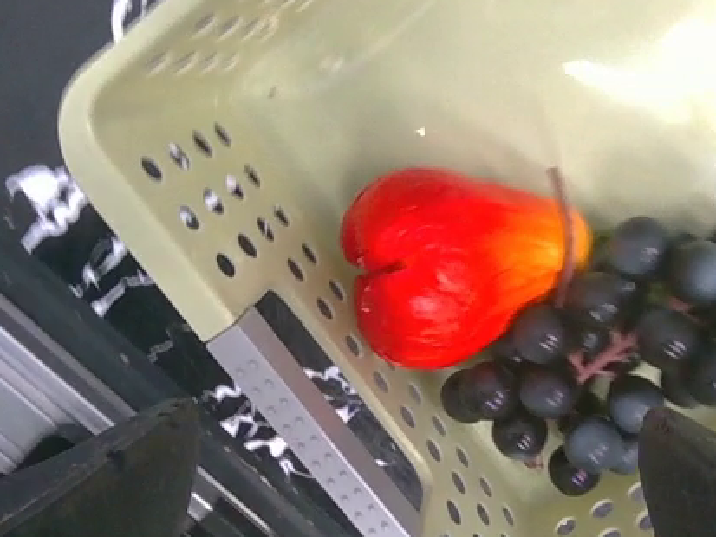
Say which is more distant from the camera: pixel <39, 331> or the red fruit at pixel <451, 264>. pixel <39, 331>
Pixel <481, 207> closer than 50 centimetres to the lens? yes
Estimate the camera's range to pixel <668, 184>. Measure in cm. 23.5
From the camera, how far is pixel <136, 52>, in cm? 17.0
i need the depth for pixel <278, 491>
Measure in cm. 30.1
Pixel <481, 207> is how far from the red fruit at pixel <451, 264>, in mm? 20
